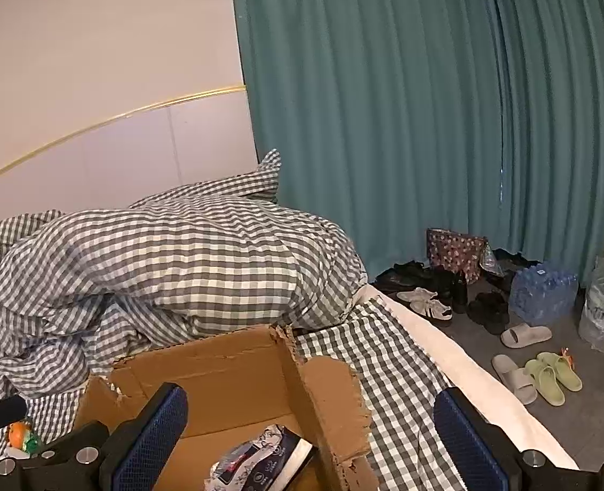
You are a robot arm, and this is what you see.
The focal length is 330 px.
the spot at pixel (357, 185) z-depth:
165.7 cm
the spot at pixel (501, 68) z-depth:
159.1 cm
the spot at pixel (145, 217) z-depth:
45.4 cm
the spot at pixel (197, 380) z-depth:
36.5 cm
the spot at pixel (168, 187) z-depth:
132.6 cm
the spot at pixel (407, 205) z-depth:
178.9 cm
